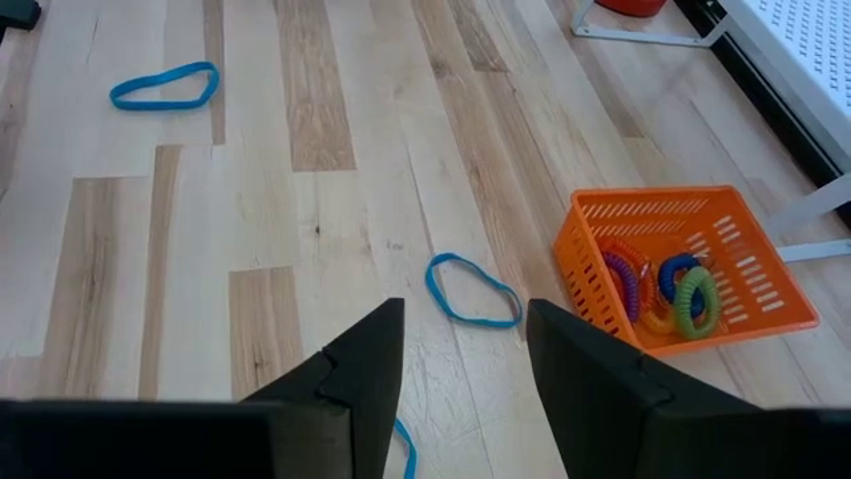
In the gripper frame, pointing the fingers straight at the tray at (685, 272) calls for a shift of 7.4 in right and 3.2 in down.
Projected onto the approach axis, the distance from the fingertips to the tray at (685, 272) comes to 8.1 in.
